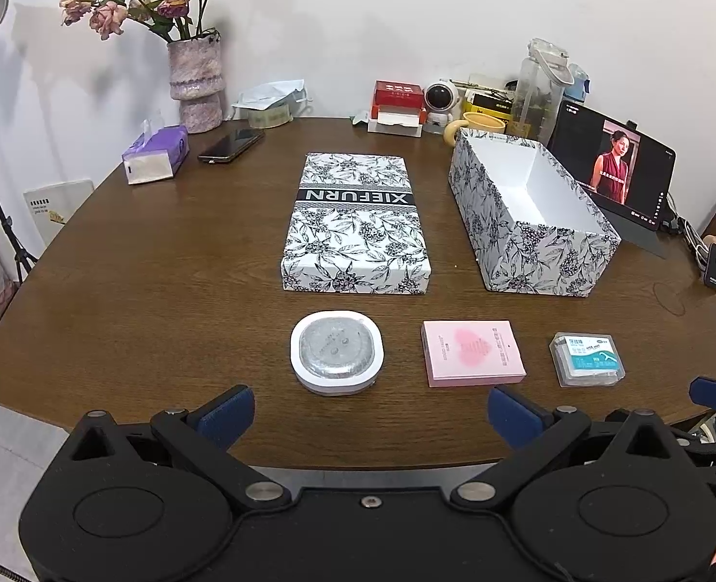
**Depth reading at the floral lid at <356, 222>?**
about 40.4 centimeters

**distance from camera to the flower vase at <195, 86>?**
about 58.7 centimeters

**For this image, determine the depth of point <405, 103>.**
about 66.0 centimeters

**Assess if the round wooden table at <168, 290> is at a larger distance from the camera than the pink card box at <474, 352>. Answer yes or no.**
yes

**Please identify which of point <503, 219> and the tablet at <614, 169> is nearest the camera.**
point <503, 219>

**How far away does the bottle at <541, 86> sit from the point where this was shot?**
about 55.4 centimeters

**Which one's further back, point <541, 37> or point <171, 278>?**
point <541, 37>

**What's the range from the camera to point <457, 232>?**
about 46.8 centimeters

